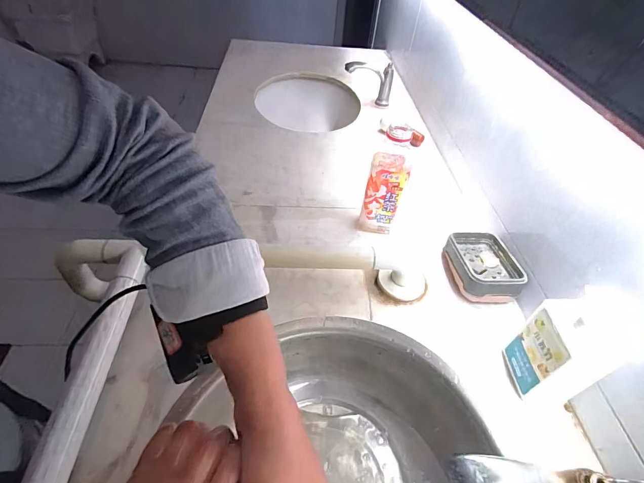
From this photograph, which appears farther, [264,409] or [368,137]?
[368,137]

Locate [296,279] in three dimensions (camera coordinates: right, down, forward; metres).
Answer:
(-0.040, 0.060, 0.559)

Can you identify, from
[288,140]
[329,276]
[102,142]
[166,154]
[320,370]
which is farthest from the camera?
[288,140]

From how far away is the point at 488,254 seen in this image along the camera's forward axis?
1.988ft

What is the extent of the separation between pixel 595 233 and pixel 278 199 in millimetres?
580

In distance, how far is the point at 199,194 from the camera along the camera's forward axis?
0.248m

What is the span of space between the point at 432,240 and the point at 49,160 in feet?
2.433

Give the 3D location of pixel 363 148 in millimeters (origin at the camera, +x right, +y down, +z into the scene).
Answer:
(103, -229, 869)

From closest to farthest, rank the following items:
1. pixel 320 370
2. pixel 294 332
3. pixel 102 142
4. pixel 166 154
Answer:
pixel 102 142, pixel 166 154, pixel 294 332, pixel 320 370

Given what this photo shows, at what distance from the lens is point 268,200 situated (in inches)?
27.81

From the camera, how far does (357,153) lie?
0.858m

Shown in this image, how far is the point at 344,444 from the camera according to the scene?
44.2cm

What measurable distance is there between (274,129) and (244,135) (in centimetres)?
8.6

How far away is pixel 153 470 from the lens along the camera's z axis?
23.5cm

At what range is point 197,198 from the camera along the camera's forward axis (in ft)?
0.808

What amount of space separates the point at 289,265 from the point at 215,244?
28.1cm

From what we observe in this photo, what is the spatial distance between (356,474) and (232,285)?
1.044ft

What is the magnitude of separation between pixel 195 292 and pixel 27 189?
0.114 metres

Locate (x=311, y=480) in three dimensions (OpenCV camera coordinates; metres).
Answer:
(-0.007, 0.161, 0.237)

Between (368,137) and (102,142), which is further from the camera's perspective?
(368,137)

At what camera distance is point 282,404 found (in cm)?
24.1

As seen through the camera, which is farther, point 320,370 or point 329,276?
point 329,276

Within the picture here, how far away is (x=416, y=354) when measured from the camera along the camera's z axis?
0.386 m
